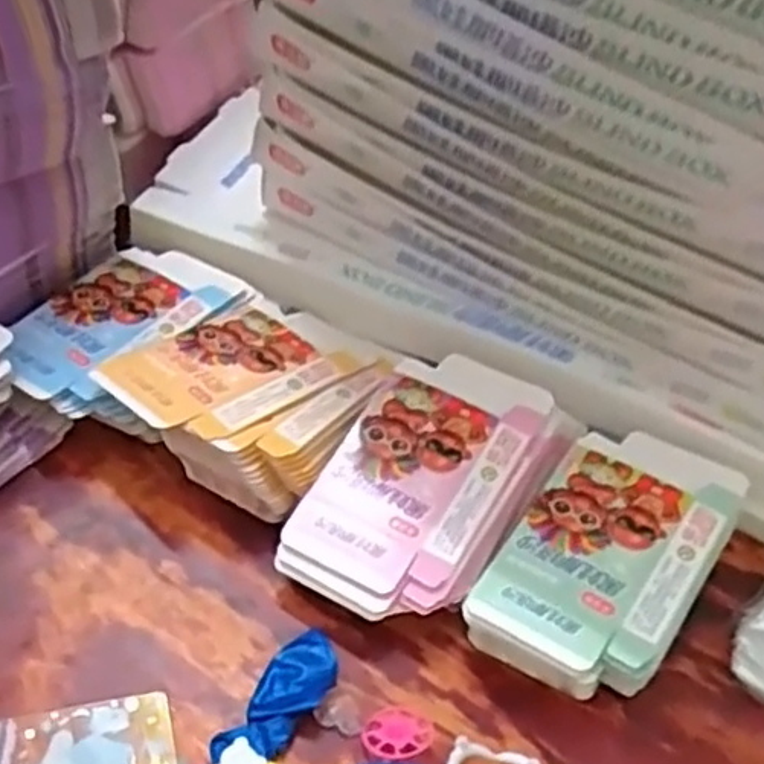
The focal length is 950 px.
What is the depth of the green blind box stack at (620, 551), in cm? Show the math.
Endpoints: (666, 443), (537, 680)
Real size ≈ 13.7 cm
Size in the image = √((666 − 537)² + (680 − 443)²) = 270 px
Distance = focal length × real size / size in the image = 950 × 13.7 / 270 = 48.2 cm
